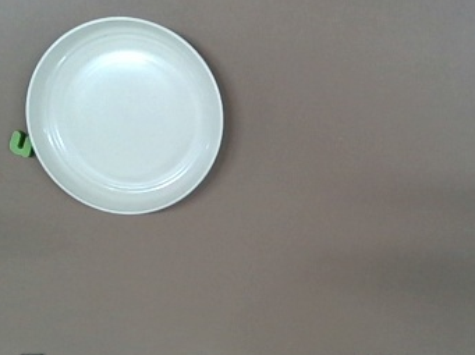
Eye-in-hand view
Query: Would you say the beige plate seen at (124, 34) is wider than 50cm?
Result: Nope.
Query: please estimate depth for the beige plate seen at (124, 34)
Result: 53.6cm.
